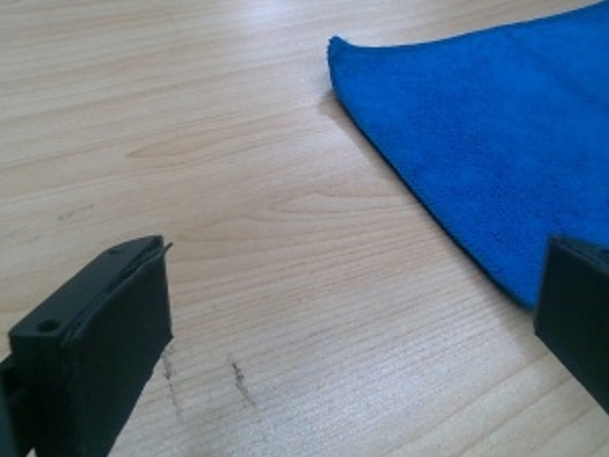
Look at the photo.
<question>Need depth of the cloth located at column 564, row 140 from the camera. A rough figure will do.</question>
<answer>Approximately 234mm</answer>
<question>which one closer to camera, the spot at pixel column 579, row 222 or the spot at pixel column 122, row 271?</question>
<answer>The spot at pixel column 122, row 271</answer>
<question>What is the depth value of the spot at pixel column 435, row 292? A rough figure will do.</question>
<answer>Approximately 172mm</answer>
